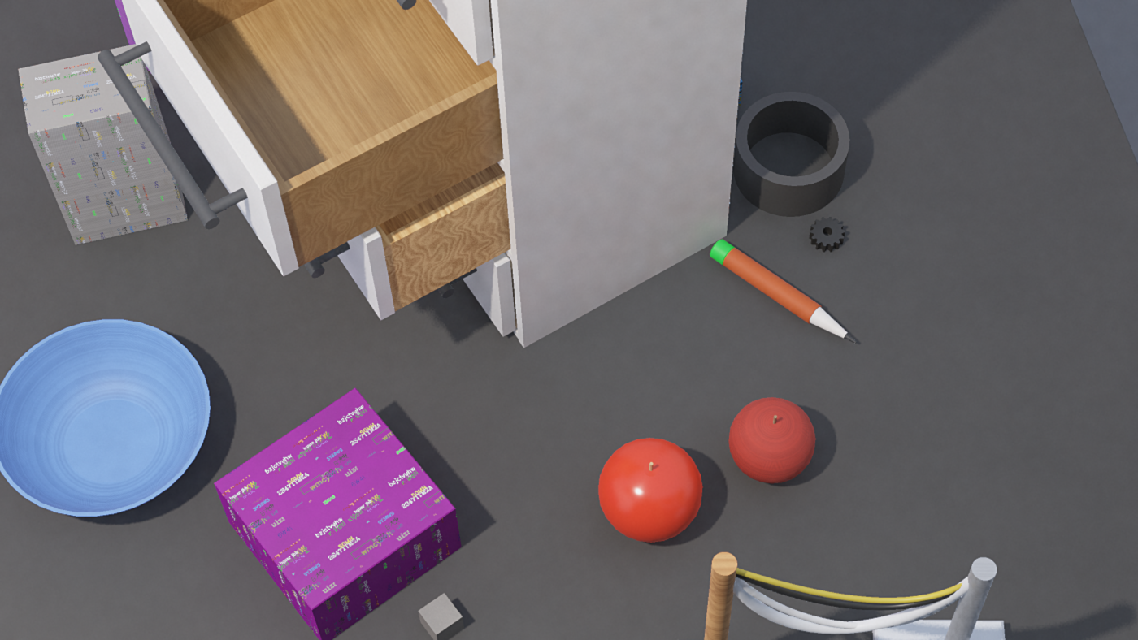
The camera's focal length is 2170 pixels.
| straight-line distance the gear @ 829,229 to the point at 425,608 | 47cm |
| depth to the gear @ 829,229 | 180cm |
| depth reading for the point at 629,382 | 174cm |
| camera-to-bowl @ 101,417 distance | 173cm |
| the box @ 98,148 observed depth | 171cm |
